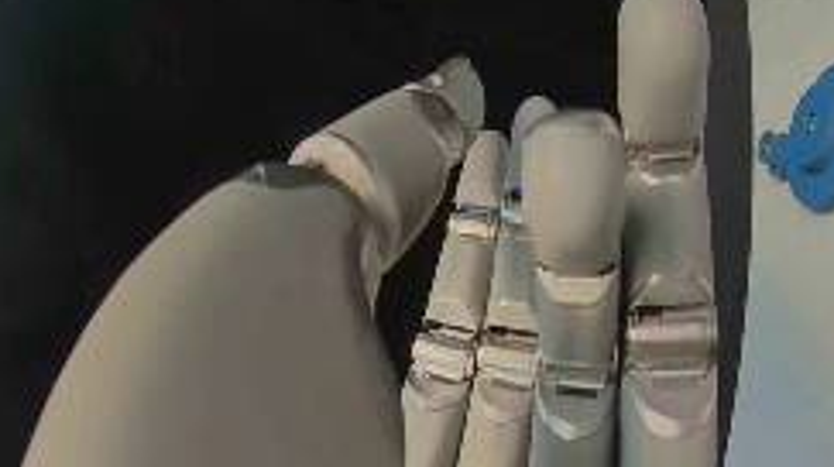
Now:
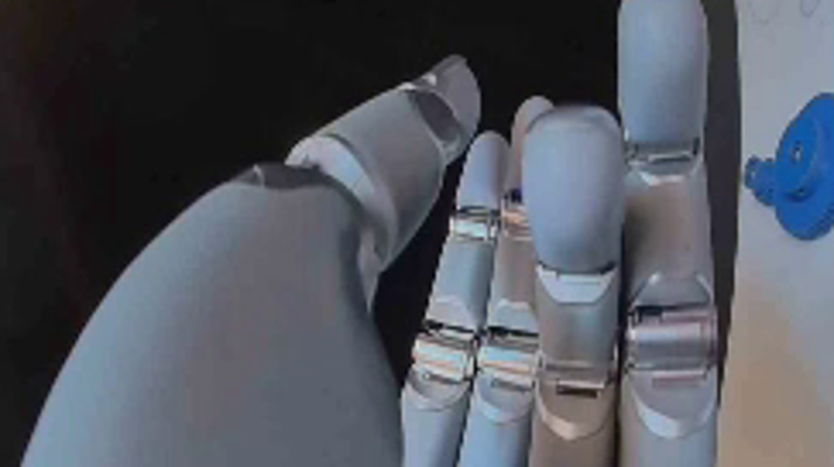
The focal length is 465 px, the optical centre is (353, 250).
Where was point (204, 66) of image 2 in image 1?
[209, 61]
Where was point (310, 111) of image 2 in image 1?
[316, 107]
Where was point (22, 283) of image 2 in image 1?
[31, 283]
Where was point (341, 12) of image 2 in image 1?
[346, 1]
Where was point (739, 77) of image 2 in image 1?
[750, 53]
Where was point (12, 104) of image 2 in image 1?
[17, 105]
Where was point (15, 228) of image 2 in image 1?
[23, 228]
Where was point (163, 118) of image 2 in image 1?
[169, 113]
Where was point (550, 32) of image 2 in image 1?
[557, 16]
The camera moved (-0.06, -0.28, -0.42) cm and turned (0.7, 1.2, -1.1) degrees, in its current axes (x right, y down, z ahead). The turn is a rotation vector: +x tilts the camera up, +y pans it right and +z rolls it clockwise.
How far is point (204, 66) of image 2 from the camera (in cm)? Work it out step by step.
Match in image 1: (209, 61)
Lens distortion: too large to triangulate
Depth: about 77.9 cm
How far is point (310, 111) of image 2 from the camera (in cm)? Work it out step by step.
Match in image 1: (316, 107)
Lens distortion: too large to triangulate
Depth: about 71.8 cm
